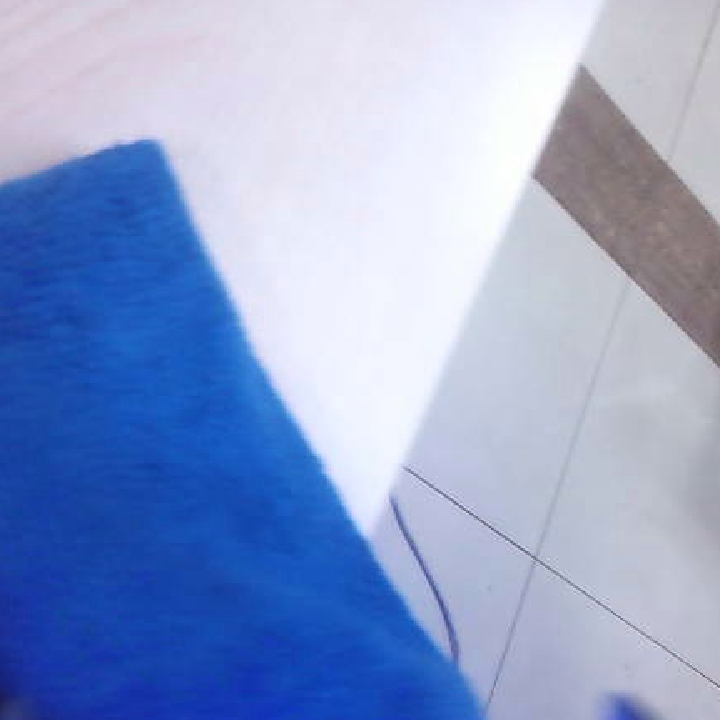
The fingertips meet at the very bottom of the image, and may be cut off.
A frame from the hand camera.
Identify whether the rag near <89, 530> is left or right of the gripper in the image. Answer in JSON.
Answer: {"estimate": "left"}
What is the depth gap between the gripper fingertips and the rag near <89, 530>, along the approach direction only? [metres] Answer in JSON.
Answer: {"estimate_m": 0.048}
